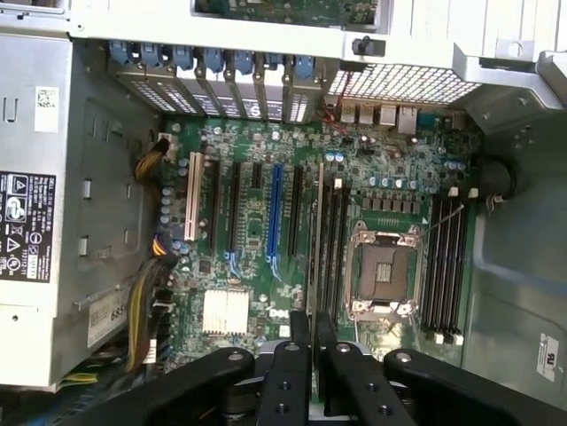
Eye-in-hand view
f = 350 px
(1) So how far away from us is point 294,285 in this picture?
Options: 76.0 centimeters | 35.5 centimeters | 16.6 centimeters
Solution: 35.5 centimeters
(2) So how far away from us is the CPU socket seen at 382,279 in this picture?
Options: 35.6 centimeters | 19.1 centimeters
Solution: 35.6 centimeters
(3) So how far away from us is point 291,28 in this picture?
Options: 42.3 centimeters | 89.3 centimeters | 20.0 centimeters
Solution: 20.0 centimeters
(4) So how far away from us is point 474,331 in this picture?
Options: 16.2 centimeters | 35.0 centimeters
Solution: 35.0 centimeters
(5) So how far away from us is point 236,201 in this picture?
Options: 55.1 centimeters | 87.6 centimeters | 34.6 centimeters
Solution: 34.6 centimeters
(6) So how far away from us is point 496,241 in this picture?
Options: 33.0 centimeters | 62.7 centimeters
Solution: 33.0 centimeters
